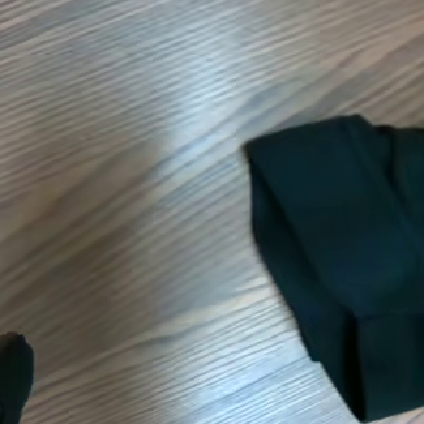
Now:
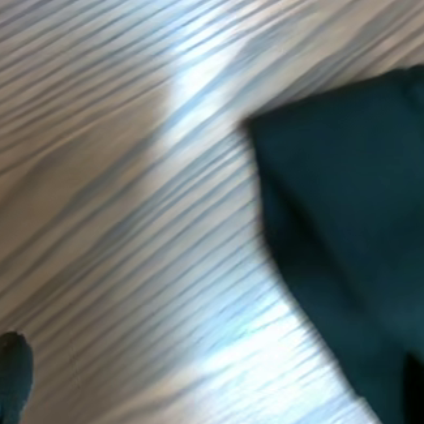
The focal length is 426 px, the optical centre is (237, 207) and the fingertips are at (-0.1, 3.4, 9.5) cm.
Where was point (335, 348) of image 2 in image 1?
[297, 314]
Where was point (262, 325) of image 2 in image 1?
[246, 289]
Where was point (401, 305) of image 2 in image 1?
[339, 271]
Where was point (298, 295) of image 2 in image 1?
[273, 271]
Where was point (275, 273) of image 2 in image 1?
[258, 253]
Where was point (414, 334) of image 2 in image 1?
[348, 294]
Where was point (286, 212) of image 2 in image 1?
[268, 205]
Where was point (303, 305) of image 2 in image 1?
[276, 279]
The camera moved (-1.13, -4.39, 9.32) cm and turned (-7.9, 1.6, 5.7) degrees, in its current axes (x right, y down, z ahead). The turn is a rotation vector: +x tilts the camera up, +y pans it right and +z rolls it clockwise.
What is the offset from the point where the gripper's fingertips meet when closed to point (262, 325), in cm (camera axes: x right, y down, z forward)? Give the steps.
Same point in image 1: (246, 289)
Lens distortion: small
Corrected for the turn = (246, 289) rotated by (7.9, -1.6, -5.7) degrees = (239, 229)
Disparity in y = 229 - 325 = -96 px
Pixels from centre = 229 - 207 = 22 px
Depth = (focal length × move down - pixels from centre × move ahead) / disparity = (426 × (-4.39) - 22 × 9.32) / (-96) = (-1870.14 - 205.04) / (-96) = -2075.18 / (-96) = 21.6 cm
Right of the camera = (x - centre x) × depth / focal length = (262 - 237) × 21.6 / 426 = 1.3 cm
Down from the camera = (y - centre y) × depth / focal length = (325 - 207) × 21.6 / 426 = 6.0 cm
Offset = (right, down, depth) - fingertips = (1.3, 6.0, 21.6) - (-0.1, 3.4, 9.5) = (1.4, 2.6, 12.1) cm
Is that point where the fingertips would close? no
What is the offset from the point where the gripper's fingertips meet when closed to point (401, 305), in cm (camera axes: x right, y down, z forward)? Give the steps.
Same point in image 1: (339, 271)
Lens distortion: small
Corrected for the turn = (339, 271) rotated by (7.9, -1.6, -5.7) degrees = (328, 202)
Disparity in y = 202 - 305 = -103 px
Pixels from centre = 202 - 207 = -5 px
Depth = (focal length × move down - pixels from centre × move ahead) / disparity = (426 × (-4.39) - (-5) × 9.32) / (-103) = (-1870.14 - (-46.6)) / (-103) = -1823.54 / (-103) = 17.7 cm
Right of the camera = (x - centre x) × depth / focal length = (401 - 237) × 17.7 / 426 = 6.8 cm
Down from the camera = (y - centre y) × depth / focal length = (305 - 207) × 17.7 / 426 = 4.1 cm
Offset = (right, down, depth) - fingertips = (6.8, 4.1, 17.7) - (-0.1, 3.4, 9.5) = (6.9, 0.7, 8.2) cm
Is that point where the fingertips would close? no
